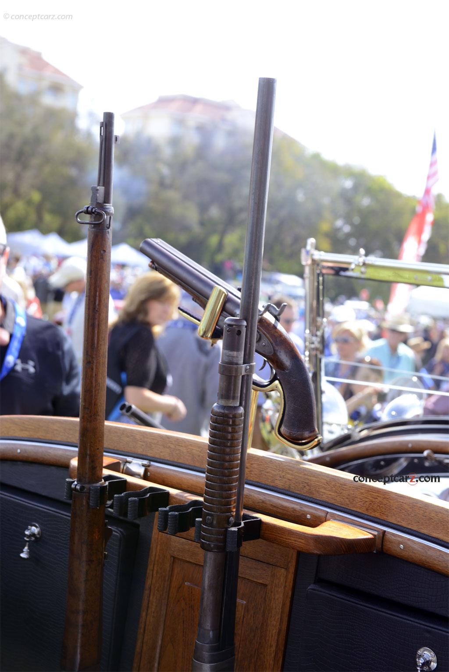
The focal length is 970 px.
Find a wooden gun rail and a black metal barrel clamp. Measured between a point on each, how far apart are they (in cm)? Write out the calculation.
Wooden gun rail: pixel (282, 530), depth ~ 119.1 cm
Black metal barrel clamp: pixel (120, 496), depth ~ 122.1 cm
Difference across the image ~ 20.4 cm
Depth difference = 122.1 - 119.1 = 3.0 cm
Total distance = sqrt(difference across the image**2 + depth difference**2) = sqrt(20.4**2 + 3.0**2) = 20.6 cm
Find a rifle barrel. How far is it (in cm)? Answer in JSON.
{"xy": [255, 252], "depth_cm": 114.0}
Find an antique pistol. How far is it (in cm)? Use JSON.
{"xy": [265, 344], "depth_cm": 130.5}
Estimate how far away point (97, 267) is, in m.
1.26
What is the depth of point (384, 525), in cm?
122.7
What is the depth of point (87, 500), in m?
1.26
